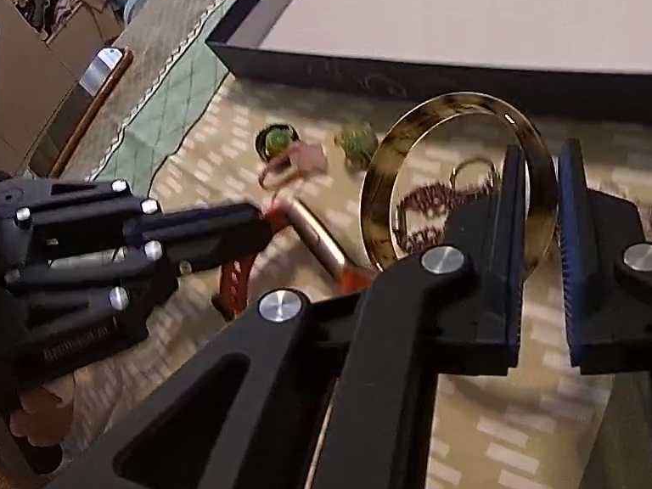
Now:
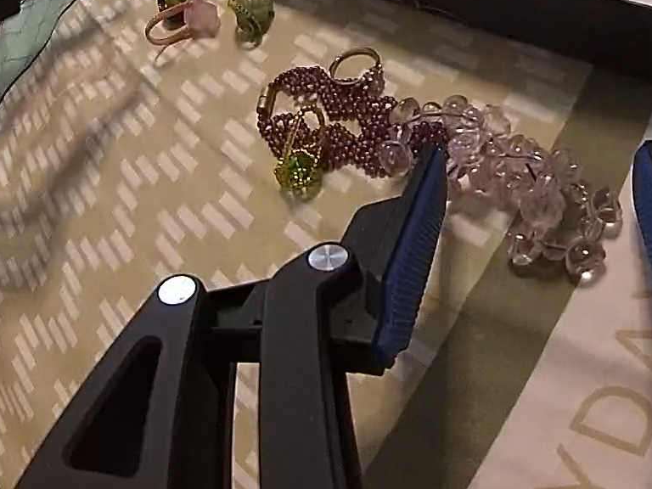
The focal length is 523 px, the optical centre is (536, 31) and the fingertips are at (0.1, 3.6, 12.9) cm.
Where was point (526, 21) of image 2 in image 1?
[612, 105]
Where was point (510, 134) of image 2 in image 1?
[628, 200]
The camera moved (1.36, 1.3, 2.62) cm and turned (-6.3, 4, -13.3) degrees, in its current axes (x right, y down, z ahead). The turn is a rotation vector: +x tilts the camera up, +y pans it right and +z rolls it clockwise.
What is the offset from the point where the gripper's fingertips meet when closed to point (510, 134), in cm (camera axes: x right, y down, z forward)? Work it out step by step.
In image 1: (628, 200)
Lens distortion: small
With the camera's turn undone = (628, 200) rotated by (6.3, -4, 13.3) degrees = (556, 150)
Parallax in x = 556 - 510 = 46 px
Pixels from centre = 556 - 536 = 20 px
Depth = (focal length * move right - pixels from centre * move ahead) / parallax = (523 * 1.36 - 20 * 2.62) / 46 = (711.28 - 52.4) / 46 = 658.88 / 46 = 14.3 cm
Right of the camera = (x - centre x) * depth / focal length = (510 - 536) * 14.3 / 523 = -0.7 cm
Down from the camera = (y - centre y) * depth / focal length = (134 - 31) * 14.3 / 523 = 2.8 cm
Offset = (right, down, depth) - fingertips = (-0.7, 2.8, 14.3) - (0.1, 3.6, 12.9) = (-0.8, -0.8, 1.4) cm
Would the fingertips close on that exact spot? no
